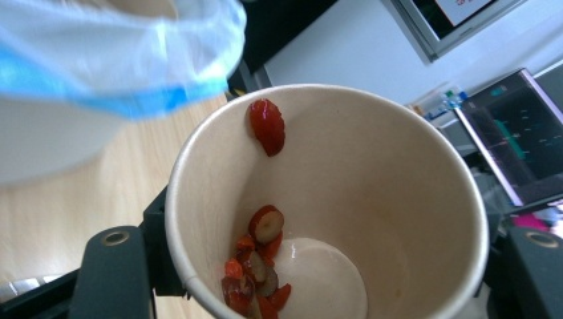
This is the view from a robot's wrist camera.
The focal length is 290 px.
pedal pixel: Not in view.
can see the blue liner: Yes.
